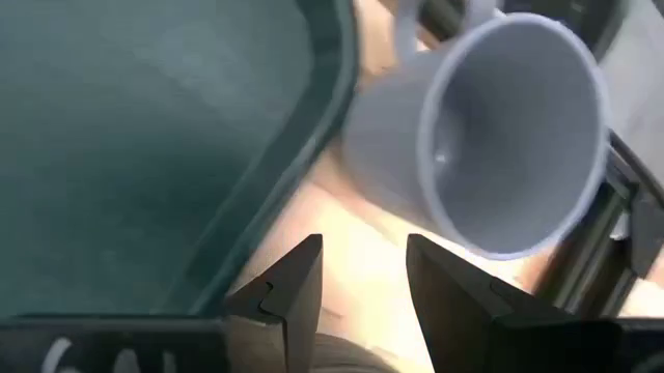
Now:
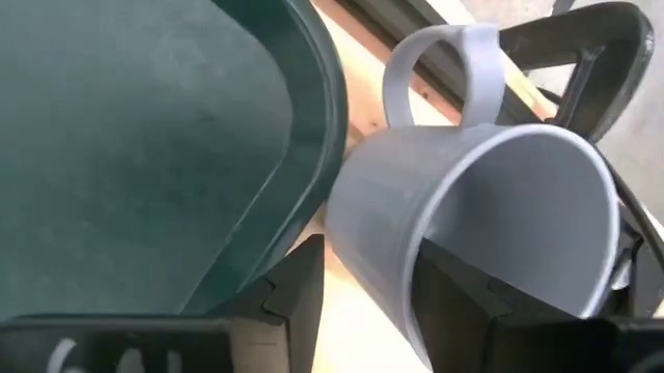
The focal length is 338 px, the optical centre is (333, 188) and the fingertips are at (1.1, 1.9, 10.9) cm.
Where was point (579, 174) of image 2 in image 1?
[567, 76]
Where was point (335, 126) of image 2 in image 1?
[352, 52]
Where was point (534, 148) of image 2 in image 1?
[520, 42]
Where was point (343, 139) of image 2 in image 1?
[356, 71]
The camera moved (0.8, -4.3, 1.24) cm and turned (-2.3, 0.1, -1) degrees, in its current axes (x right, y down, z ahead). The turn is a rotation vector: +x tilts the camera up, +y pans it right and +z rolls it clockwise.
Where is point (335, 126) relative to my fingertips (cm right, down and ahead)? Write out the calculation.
In image 1: (352, 52)
Lens distortion: small
With the camera's turn undone = (352, 52) rotated by (2.3, -0.1, 1) degrees = (354, 36)
Disparity in y = 36 − 126 = -90 px
Pixels from centre = 36 − 188 = -152 px
Depth = (focal length × move down − pixels from centre × move ahead) / disparity = (338 × (-4.3) − (-152) × 1.24) / (-90) = (-1453.4 − (-188.48)) / (-90) = -1264.92 / (-90) = 14.1 cm
Right of the camera = (x − centre x) × depth / focal length = (335 − 333) × 14.1 / 338 = 0.1 cm
Down from the camera = (y − centre y) × depth / focal length = (126 − 188) × 14.1 / 338 = -2.6 cm
Offset = (right, down, depth) − fingertips = (0.1, -2.6, 14.1) − (1.1, 1.9, 10.9) = (-1.0, -4.5, 3.2) cm
Would the fingertips close on that exact spot? no
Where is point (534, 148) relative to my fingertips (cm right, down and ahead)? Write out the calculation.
In image 1: (520, 42)
Lens distortion: small
With the camera's turn undone = (520, 42) rotated by (2.3, -0.1, 1) degrees = (525, 29)
Disparity in y = 29 − 148 = -119 px
Pixels from centre = 29 − 188 = -159 px
Depth = (focal length × move down − pixels from centre × move ahead) / disparity = (338 × (-4.3) − (-159) × 1.24) / (-119) = (-1453.4 − (-197.16)) / (-119) = -1256.24 / (-119) = 10.6 cm
Right of the camera = (x − centre x) × depth / focal length = (534 − 333) × 10.6 / 338 = 6.3 cm
Down from the camera = (y − centre y) × depth / focal length = (148 − 188) × 10.6 / 338 = -1.3 cm
Offset = (right, down, depth) − fingertips = (6.3, -1.3, 10.6) − (1.1, 1.9, 10.9) = (5.2, -3.2, -0.3) cm
Would the fingertips close on that exact spot? no
